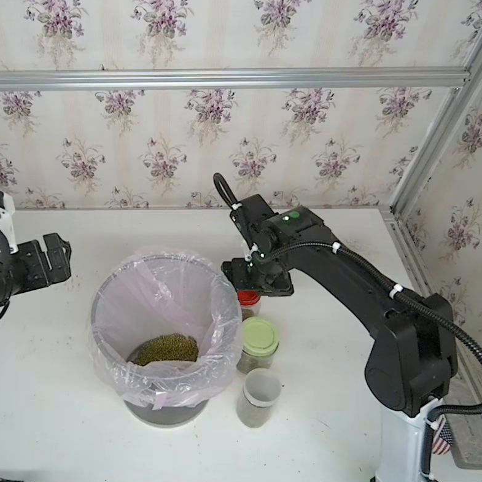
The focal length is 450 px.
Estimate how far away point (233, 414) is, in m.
0.881
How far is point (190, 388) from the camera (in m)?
0.622
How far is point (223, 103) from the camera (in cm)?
105.2
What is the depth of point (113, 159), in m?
1.156
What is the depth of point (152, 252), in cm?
78.0
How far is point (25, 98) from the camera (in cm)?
102.7
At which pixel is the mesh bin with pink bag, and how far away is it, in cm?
(165, 334), 95.2 cm
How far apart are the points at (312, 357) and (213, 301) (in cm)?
35.4
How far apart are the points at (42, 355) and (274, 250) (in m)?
0.573
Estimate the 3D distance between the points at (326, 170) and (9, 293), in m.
0.926
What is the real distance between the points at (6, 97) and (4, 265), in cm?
61.5
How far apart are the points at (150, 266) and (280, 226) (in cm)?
24.3
